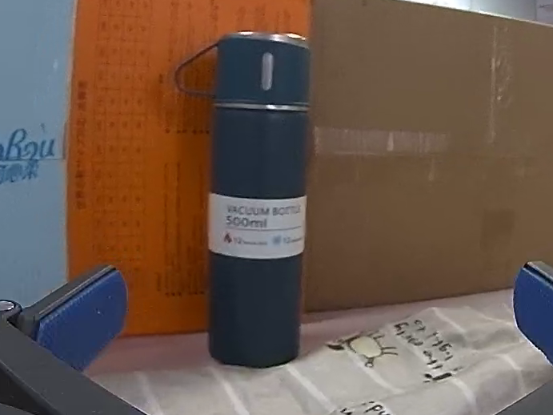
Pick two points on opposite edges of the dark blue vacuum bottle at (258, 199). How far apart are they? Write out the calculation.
Real span ≈ 6.2 cm
Edges: (210, 198), (305, 200)
Apparent span = √((305 - 210)² + (200 - 198)²) = 95 px
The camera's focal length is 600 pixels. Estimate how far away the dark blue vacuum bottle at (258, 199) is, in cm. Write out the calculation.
Depth = focal length × real span / apparent span = 600 × 6.2 / 95 = 39.2 cm
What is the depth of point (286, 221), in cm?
37.9
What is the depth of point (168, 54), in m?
0.42
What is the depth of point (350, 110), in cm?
49.9
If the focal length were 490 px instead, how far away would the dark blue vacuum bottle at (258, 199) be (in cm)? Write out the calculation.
Depth = focal length × real span / apparent span = 490 × 6.2 / 95 = 32.0 cm
